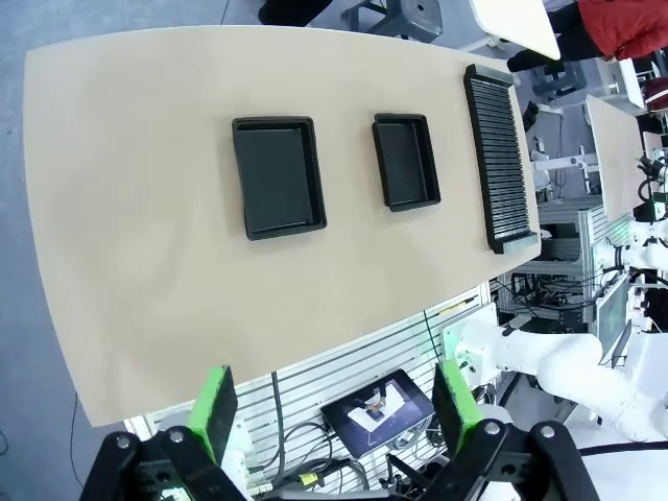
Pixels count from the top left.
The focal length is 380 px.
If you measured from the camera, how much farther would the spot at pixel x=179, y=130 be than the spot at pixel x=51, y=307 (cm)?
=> 9.1 cm
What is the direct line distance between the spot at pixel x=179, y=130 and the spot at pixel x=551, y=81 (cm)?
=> 316.4 cm
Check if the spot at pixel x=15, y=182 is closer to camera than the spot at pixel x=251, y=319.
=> no
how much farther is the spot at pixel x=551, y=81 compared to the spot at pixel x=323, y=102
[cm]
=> 190.8 cm
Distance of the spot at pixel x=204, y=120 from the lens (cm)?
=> 53.9 cm
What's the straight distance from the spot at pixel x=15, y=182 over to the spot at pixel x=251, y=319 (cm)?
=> 114.6 cm
